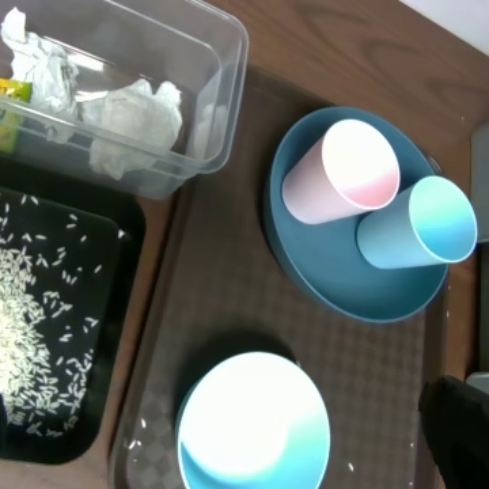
To push the pink cup toward the gripper, which side of it should your hand go on, left or right, as seen from the camera? right
Would the test x < width / 2 evaluate to true for the pink cup? no
